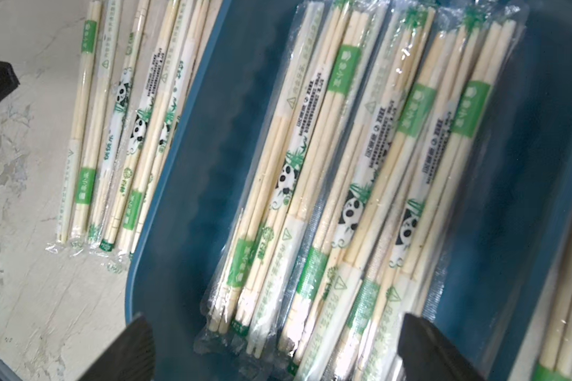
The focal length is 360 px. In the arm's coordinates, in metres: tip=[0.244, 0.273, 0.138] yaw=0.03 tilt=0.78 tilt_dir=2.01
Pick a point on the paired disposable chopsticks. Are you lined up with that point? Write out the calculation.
Paired disposable chopsticks: pixel (355, 166)
Going straight down, the gripper lands at: (353, 292)
Gap right in the picture ~ 0.003 m
Gap up in the picture ~ 0.064 m
Picture right, in the arm's axes = (cos(yaw), sin(yaw)) = (cos(0.03), sin(0.03)) = (1.000, 0.030)
Picture up, in the arm's axes = (-sin(yaw), cos(yaw)) = (-0.030, 1.000)
Move = gap right * picture right + gap up * picture up = 0.003 * (1.000, 0.030) + 0.064 * (-0.030, 1.000) = (0.001, 0.064) m
Target = tip + move = (0.244, 0.273) + (0.001, 0.064) = (0.245, 0.337) m
Length of the move = sqrt(0.001**2 + 0.064**2) = 0.064 m
Lined up (within 0.02 m)? 0.064 >= 0.02, so no
